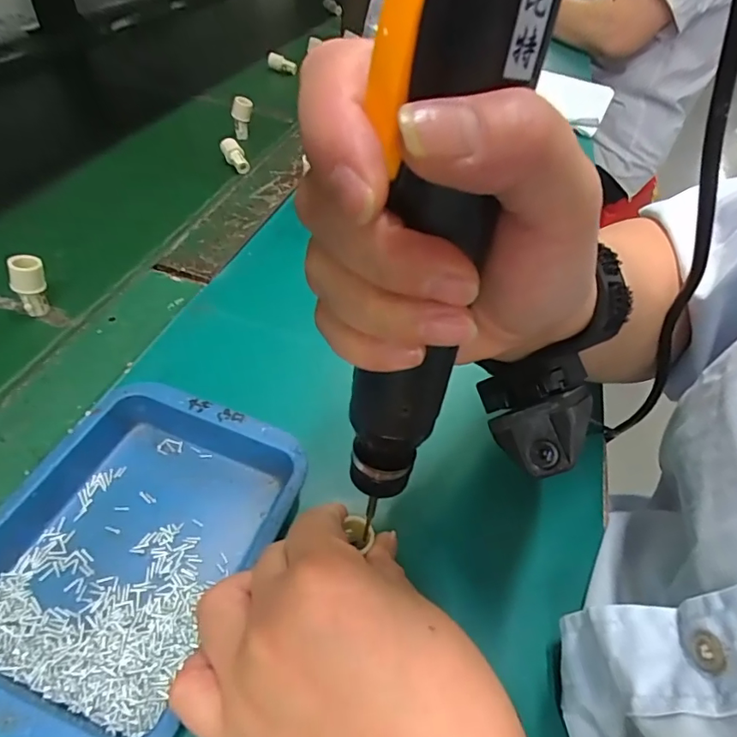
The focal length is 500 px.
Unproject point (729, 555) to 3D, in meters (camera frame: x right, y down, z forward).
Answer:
(0.115, 0.060, 0.160)

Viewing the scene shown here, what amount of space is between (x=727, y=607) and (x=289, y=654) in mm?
136

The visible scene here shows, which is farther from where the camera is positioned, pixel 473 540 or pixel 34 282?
pixel 34 282

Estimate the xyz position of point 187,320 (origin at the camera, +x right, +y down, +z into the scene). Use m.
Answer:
(-0.127, -0.033, 0.352)

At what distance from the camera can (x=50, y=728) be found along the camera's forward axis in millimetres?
181

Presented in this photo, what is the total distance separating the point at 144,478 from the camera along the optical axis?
270 millimetres

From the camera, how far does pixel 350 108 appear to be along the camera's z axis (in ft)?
0.362

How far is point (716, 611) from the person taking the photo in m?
0.156

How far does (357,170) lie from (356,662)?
137 mm

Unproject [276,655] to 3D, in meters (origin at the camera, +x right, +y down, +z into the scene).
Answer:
(-0.029, 0.090, 0.157)

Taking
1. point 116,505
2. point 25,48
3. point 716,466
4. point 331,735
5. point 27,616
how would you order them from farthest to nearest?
point 25,48, point 116,505, point 27,616, point 716,466, point 331,735

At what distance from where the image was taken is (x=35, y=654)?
0.684 feet

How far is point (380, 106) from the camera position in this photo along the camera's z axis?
108 mm

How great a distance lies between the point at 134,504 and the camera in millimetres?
259

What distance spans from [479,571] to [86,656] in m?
0.189

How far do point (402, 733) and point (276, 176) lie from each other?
0.476 metres

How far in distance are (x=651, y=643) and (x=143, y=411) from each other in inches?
10.35

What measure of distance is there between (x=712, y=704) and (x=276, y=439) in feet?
0.676

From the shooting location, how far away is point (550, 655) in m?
0.248

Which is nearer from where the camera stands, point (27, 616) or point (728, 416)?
point (728, 416)

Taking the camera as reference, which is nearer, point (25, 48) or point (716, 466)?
point (716, 466)

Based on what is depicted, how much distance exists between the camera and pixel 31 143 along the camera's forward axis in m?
0.703

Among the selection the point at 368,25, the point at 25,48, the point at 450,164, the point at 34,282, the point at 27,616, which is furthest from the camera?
the point at 25,48
